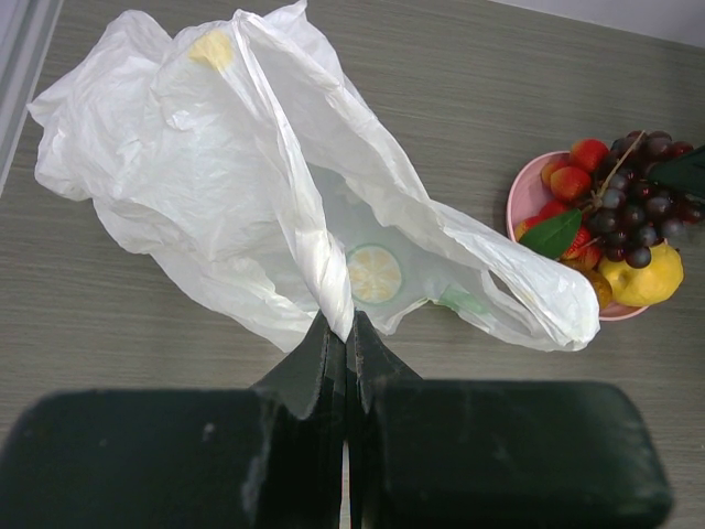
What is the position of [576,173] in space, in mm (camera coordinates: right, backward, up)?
(230, -442, 96)

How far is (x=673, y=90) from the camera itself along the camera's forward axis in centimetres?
60.9

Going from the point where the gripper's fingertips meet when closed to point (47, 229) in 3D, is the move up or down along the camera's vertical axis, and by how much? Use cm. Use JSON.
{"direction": "up", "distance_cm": 5.1}

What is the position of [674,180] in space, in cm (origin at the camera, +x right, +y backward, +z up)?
(27.7, -36.8, 7.5)

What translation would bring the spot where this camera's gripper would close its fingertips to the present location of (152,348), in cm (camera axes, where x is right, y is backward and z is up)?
(-16.8, -21.7, -5.1)

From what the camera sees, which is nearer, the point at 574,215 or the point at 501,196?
the point at 574,215

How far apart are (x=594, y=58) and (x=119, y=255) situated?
2.121 feet

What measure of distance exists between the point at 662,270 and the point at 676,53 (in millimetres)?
431

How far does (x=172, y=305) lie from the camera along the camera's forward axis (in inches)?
14.98

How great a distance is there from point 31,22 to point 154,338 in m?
0.38

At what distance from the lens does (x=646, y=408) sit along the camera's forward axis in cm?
44.8

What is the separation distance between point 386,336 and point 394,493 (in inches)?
15.27

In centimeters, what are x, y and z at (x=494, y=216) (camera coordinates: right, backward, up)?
(15.6, -48.1, 5.6)

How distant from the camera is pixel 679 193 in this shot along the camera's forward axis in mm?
381

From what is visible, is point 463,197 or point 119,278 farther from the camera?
point 463,197

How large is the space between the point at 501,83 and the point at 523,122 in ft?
0.20

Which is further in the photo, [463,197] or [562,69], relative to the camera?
[562,69]

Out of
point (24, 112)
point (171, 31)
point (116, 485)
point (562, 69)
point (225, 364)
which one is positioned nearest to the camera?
point (116, 485)

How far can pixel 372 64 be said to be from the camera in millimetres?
512

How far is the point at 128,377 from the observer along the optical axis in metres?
0.35

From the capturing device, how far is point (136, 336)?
36.7cm

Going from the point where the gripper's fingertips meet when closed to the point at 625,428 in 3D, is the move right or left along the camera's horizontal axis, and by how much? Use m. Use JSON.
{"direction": "right", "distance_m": 0.024}

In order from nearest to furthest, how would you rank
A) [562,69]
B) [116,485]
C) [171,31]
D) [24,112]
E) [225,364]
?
[116,485] < [225,364] < [24,112] < [171,31] < [562,69]

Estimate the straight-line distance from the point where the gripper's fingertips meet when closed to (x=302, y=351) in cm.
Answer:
4.7

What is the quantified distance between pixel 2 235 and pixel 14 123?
4.61 inches

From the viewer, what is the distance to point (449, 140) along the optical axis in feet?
1.64

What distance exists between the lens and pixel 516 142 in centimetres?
52.0
